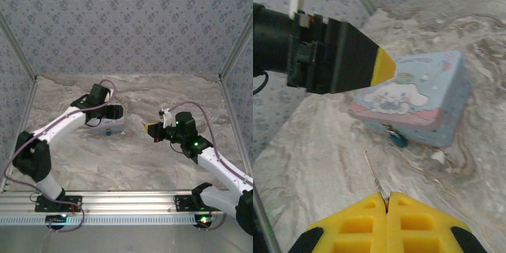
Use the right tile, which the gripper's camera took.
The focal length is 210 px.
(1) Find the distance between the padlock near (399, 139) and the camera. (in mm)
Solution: 337 mm
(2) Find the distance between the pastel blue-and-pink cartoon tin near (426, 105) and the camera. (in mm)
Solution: 272 mm
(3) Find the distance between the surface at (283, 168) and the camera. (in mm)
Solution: 526 mm
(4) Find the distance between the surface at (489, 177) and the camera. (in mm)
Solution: 252 mm
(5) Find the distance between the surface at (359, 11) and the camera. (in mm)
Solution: 787 mm
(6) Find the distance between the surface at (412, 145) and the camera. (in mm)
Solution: 345 mm
